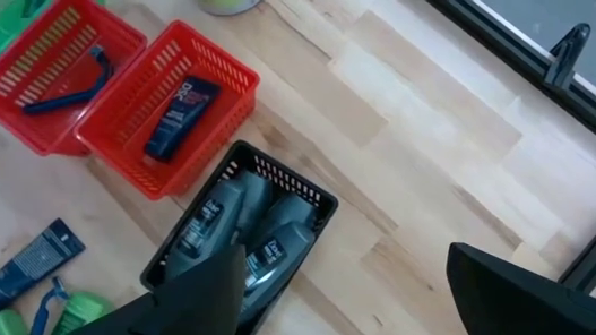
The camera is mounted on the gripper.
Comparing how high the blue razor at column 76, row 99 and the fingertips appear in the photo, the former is higher.
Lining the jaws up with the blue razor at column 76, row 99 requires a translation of 28 centimetres to the left and 2 centimetres up.
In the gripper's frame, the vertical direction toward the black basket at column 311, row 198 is down.
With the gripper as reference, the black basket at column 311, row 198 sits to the left.
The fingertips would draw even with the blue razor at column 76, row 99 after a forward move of 32 centimetres.
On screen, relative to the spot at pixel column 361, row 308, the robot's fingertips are higher.
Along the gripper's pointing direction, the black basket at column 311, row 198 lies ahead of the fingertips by 23 centimetres.
